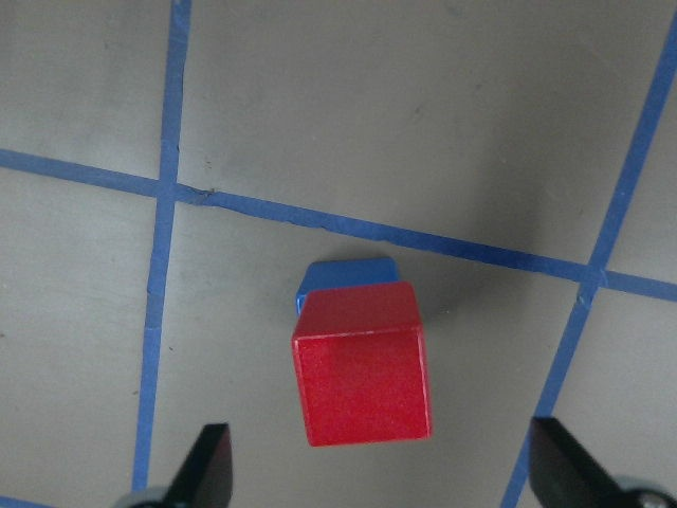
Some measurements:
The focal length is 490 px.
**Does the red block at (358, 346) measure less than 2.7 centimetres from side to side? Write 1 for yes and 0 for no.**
0

